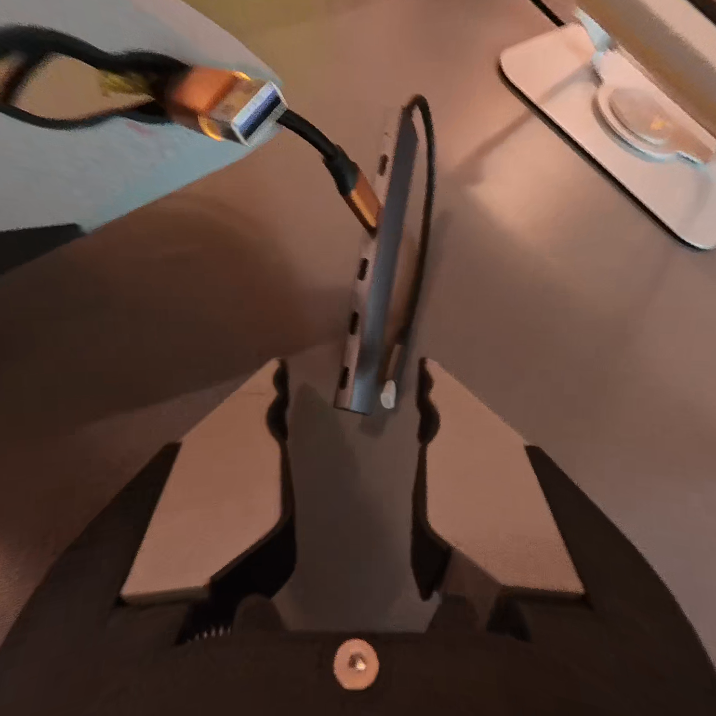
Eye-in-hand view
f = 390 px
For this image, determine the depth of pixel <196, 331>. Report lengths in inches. Roughly 6.6 in.
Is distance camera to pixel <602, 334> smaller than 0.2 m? No.
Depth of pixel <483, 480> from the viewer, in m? Roughly 0.081 m.
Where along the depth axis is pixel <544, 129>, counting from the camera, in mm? Roughly 320 mm.
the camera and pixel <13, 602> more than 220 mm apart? No.
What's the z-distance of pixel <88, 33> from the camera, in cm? Roughly 9.1 cm.
